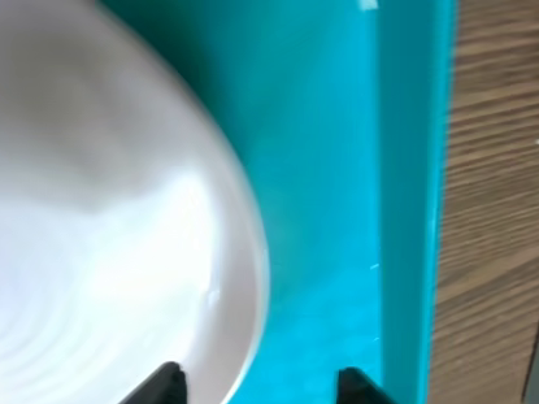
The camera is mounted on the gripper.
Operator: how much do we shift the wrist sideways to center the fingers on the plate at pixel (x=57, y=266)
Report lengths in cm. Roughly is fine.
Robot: Left 6 centimetres.
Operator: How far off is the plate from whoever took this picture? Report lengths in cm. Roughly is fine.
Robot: Around 13 centimetres.
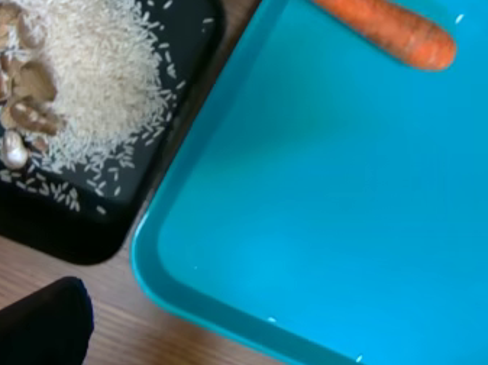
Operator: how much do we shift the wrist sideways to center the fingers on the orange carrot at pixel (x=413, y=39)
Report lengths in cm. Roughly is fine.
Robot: Right 6 centimetres.
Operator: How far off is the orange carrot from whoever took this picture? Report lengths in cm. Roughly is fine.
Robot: Around 27 centimetres.
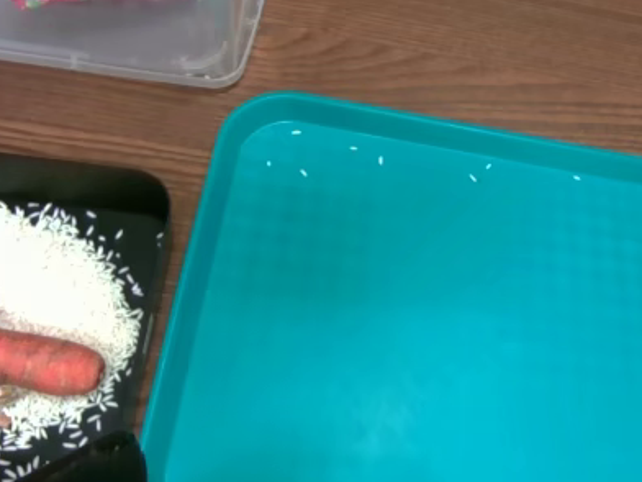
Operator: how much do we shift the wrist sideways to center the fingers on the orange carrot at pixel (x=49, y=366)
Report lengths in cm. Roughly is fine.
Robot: Left 18 centimetres.
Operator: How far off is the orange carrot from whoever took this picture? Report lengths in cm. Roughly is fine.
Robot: Around 28 centimetres.
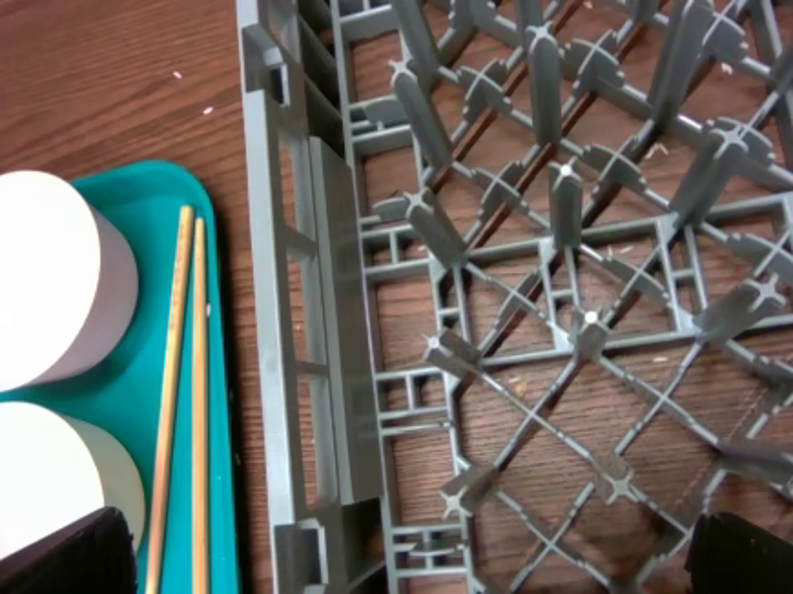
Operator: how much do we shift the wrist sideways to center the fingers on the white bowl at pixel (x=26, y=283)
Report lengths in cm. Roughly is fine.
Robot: Left 23 centimetres.
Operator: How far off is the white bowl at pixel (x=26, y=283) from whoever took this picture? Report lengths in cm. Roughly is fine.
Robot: Around 34 centimetres.
